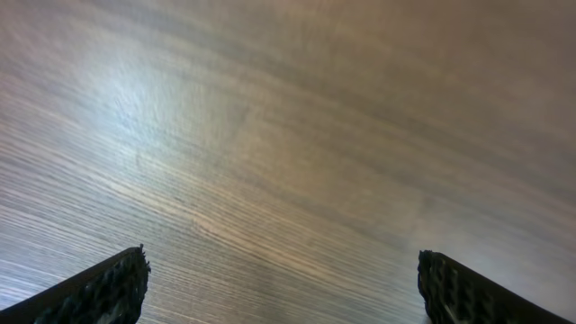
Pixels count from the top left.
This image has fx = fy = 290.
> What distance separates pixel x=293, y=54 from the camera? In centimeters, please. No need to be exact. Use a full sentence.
The depth of pixel x=293, y=54 is 24 centimetres.
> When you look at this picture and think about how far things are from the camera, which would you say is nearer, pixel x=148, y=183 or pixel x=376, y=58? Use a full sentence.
Comparing pixel x=148, y=183 with pixel x=376, y=58, the nearer to the camera is pixel x=148, y=183.
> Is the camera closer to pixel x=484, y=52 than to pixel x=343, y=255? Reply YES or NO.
NO
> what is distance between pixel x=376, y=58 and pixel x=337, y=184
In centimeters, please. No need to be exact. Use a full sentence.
The segment joining pixel x=376, y=58 and pixel x=337, y=184 has a length of 12 centimetres.
